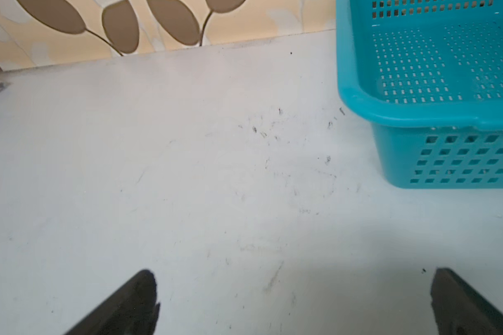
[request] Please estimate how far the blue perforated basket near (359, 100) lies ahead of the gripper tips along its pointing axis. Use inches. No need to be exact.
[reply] 4
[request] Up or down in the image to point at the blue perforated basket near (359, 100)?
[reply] up
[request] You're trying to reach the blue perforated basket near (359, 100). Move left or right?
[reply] right
